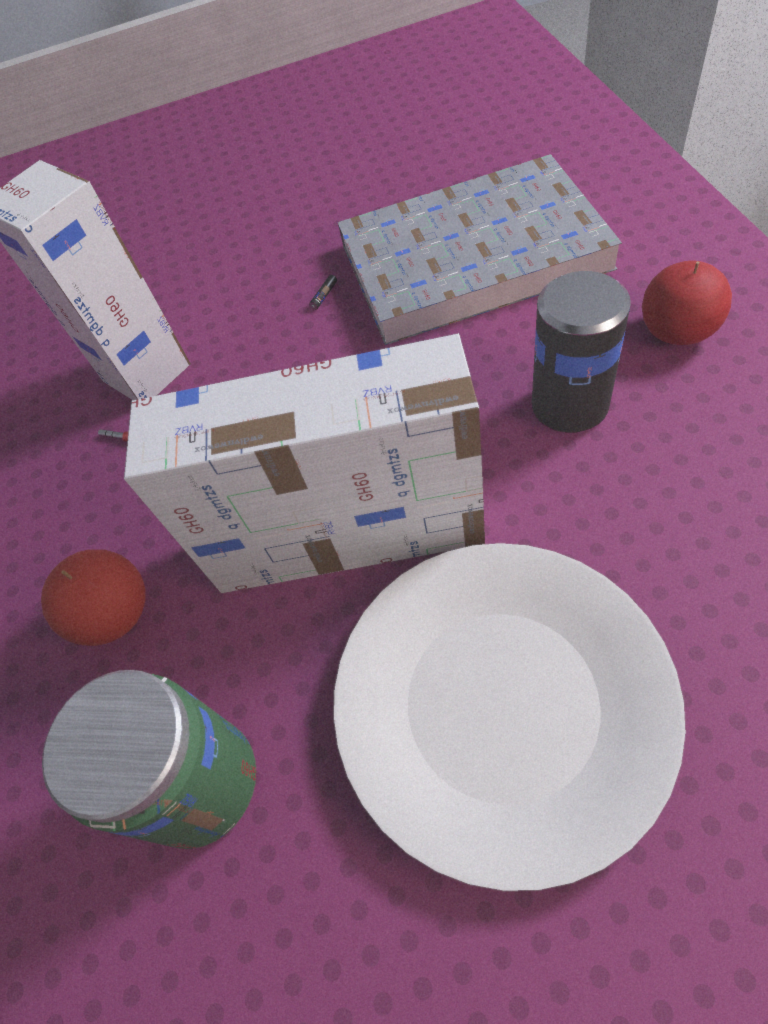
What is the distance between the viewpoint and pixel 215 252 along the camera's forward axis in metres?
0.785

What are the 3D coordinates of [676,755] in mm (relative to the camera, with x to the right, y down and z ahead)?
(180, 150, 414)

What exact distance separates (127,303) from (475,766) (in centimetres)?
48.3

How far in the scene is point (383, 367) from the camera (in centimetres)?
42.1

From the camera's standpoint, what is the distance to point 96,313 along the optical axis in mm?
581

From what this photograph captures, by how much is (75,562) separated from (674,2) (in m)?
1.627

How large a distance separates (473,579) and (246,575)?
177 millimetres

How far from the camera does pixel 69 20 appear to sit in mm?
2680

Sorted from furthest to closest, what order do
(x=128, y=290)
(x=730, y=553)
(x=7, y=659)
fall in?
(x=128, y=290) > (x=7, y=659) > (x=730, y=553)

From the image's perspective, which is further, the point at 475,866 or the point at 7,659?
the point at 7,659

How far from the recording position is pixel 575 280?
19.73 inches

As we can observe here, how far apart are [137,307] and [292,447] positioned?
0.306 m

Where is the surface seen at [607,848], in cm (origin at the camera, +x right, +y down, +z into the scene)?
(13.1, 19.8, 39.5)

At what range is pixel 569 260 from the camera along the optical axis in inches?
25.40

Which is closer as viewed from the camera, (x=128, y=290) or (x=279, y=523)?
(x=279, y=523)

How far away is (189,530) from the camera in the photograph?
1.520 feet

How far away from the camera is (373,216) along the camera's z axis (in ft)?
2.378
